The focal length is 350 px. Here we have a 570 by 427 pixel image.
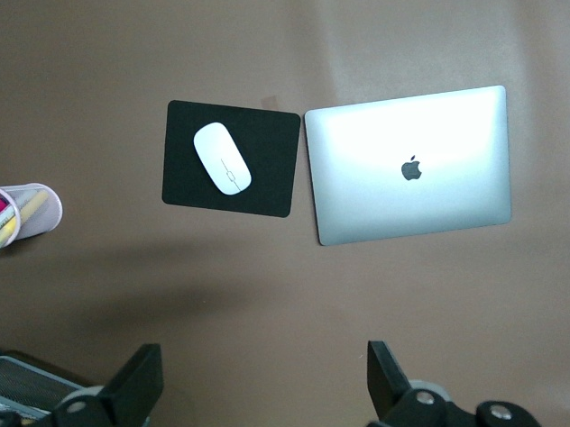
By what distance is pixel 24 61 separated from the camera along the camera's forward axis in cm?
53.9

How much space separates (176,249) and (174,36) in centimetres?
32.9

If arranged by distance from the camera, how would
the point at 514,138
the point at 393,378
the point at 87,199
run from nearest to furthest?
the point at 393,378, the point at 514,138, the point at 87,199

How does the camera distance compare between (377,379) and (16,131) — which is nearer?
(377,379)

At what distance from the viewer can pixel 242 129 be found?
541mm

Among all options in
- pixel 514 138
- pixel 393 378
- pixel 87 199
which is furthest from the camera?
pixel 87 199

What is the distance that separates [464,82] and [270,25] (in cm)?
30.3

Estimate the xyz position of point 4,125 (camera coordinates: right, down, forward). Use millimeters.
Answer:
(-442, -138, 552)

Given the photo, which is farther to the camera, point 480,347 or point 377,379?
point 480,347

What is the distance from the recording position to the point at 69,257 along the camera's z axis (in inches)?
22.72

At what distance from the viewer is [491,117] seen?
1.717 feet

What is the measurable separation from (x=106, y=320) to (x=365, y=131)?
20.75 inches

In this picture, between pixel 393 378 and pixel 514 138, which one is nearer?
pixel 393 378

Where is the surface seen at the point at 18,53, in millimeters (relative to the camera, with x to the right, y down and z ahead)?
(-407, -244, 538)

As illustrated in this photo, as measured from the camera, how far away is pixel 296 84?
531 mm

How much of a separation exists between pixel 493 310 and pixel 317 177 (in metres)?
0.366

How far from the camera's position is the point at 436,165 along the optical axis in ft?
1.754

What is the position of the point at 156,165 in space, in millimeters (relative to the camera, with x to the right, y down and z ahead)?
(-203, -76, 553)

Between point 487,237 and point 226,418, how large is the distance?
536 mm

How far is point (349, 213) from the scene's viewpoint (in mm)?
548

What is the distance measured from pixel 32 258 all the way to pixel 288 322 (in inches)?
17.31

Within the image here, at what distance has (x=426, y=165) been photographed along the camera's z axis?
53.5 cm

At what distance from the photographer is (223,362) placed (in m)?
0.592
